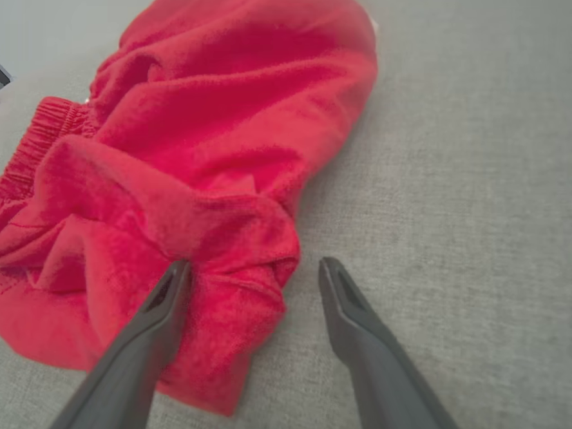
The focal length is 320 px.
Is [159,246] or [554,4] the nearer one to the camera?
[159,246]

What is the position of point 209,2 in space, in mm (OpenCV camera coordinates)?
(-29, -78, 119)

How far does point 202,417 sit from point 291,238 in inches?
2.48

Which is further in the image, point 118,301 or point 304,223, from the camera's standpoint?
point 304,223

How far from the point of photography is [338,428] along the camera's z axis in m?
0.084

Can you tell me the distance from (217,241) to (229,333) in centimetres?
2.9

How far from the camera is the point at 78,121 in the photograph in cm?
14.8

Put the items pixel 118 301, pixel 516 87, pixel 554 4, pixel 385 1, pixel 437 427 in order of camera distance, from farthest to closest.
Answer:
pixel 385 1, pixel 554 4, pixel 516 87, pixel 118 301, pixel 437 427

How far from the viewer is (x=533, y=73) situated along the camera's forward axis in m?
0.143

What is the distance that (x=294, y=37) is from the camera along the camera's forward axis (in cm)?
11.9

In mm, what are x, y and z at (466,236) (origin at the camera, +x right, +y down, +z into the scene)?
(56, 7, 105)

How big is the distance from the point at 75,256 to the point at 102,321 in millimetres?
30

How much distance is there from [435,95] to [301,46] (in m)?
0.065

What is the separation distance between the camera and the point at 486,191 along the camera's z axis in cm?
11.2

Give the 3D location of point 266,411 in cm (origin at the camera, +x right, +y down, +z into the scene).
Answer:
(-0.6, 5.9, 9.0)

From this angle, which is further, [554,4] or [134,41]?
[554,4]

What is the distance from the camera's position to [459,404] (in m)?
0.081

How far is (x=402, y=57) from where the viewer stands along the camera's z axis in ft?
0.565

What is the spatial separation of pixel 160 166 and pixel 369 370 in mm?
94

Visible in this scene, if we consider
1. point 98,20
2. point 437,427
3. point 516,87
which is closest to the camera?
point 437,427

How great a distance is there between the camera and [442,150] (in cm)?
12.7

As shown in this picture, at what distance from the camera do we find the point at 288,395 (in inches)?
3.57

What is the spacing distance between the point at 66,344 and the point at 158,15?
0.130 m
